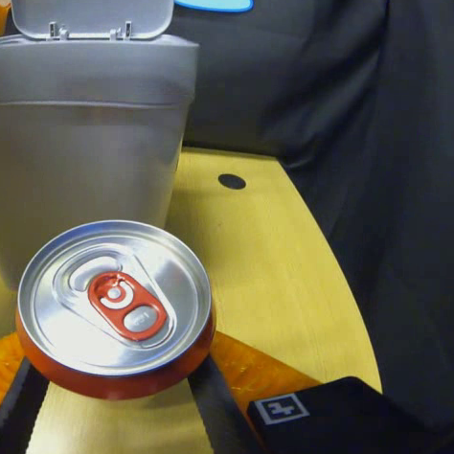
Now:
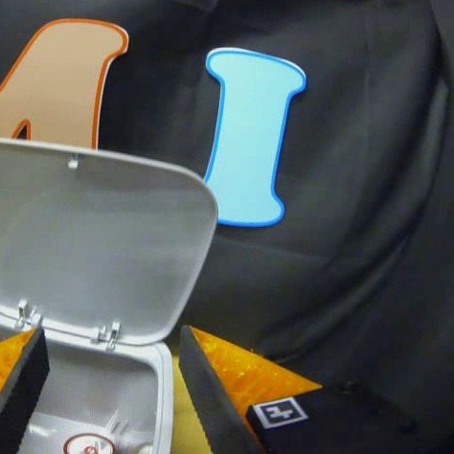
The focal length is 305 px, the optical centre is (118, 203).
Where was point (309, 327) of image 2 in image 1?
[311, 120]
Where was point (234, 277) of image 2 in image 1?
[226, 49]
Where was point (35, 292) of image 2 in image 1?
[67, 15]
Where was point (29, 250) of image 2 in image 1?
out of view
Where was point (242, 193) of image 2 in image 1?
out of view
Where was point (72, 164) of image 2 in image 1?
out of view
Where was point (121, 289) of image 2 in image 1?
out of view
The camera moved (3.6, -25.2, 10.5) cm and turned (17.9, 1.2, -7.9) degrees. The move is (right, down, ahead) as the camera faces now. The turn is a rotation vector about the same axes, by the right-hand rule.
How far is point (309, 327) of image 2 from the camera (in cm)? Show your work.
Match in image 1: (311, 120)
Lens distortion: too large to triangulate
Depth by eye ~ 48.1 cm
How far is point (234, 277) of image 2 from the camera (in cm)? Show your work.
Match in image 1: (226, 49)
Lens distortion: too large to triangulate
Depth by eye ~ 45.8 cm
